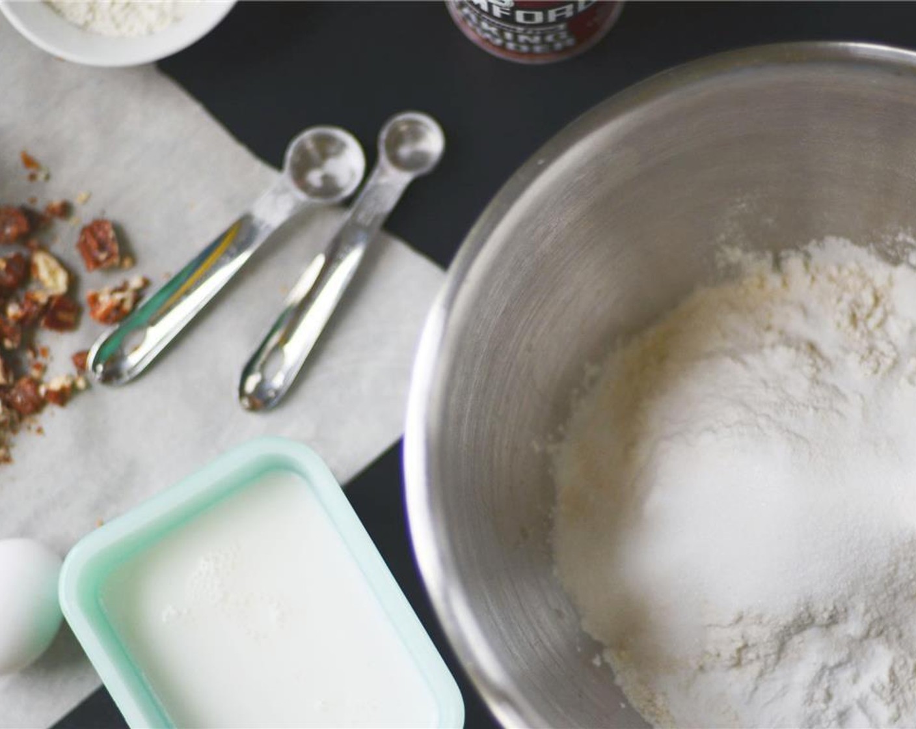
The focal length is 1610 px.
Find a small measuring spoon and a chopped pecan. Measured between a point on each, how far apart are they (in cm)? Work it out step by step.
Small measuring spoon: pixel (338, 260), depth ~ 55.4 cm
Chopped pecan: pixel (116, 300), depth ~ 55.6 cm
Gap in the image plane ~ 7.8 cm
Depth gap = 55.6 - 55.4 = 0.2 cm
Straight-line distance = sqrt(gap in the image plane**2 + depth gap**2) = sqrt(7.8**2 + 0.2**2) = 7.8 cm
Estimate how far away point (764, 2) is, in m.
0.561
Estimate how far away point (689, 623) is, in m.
0.493
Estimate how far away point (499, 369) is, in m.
0.492
